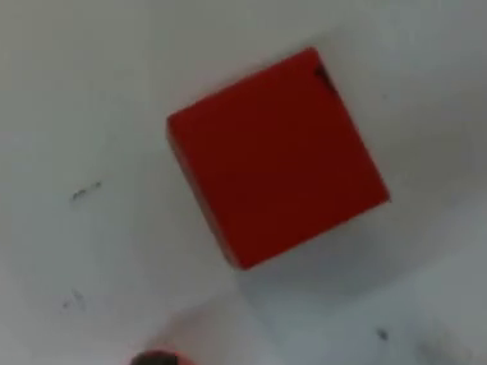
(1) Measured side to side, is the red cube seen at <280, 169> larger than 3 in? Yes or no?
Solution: no
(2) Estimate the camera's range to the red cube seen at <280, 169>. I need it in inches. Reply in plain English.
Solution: Looks like 8.7 in.
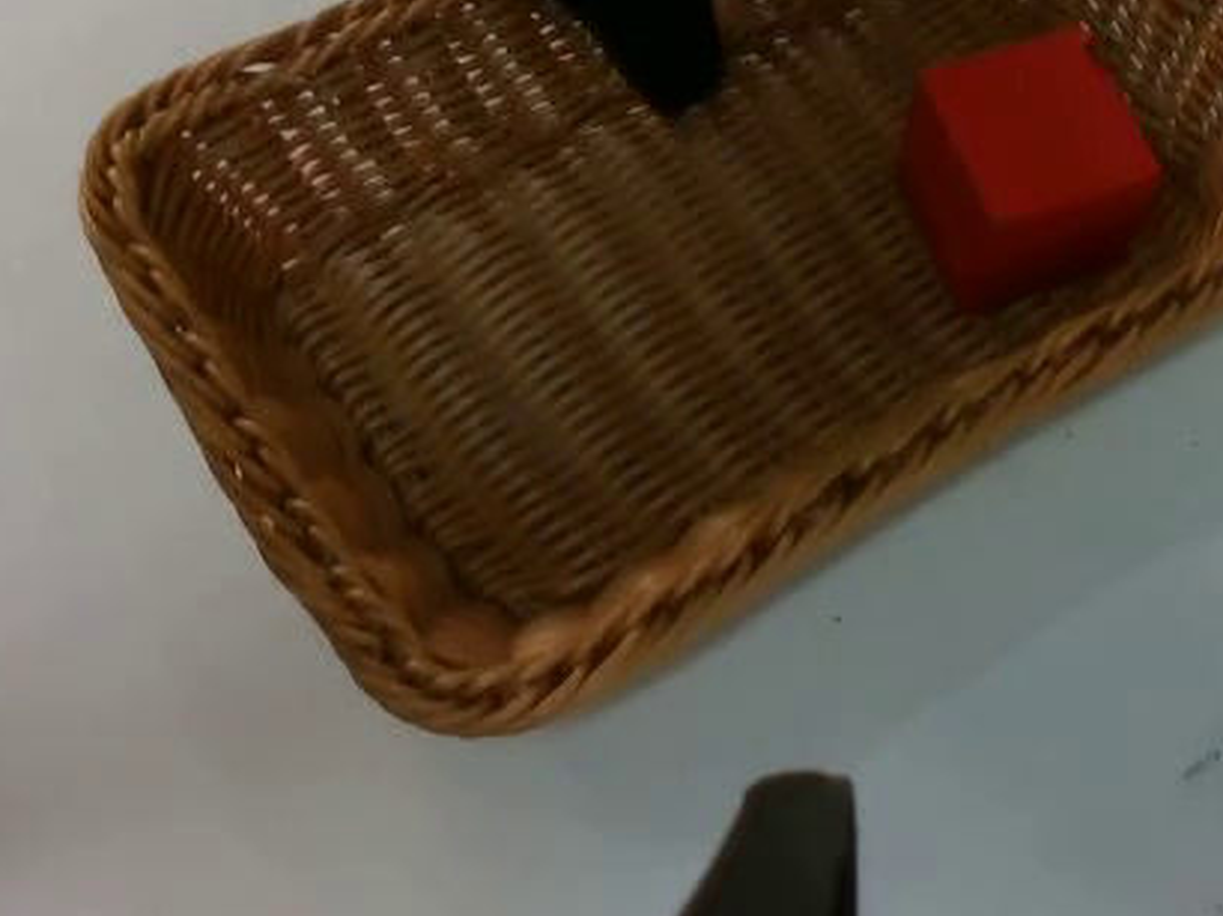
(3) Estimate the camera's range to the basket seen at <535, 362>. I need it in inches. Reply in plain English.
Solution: Looks like 19.1 in.
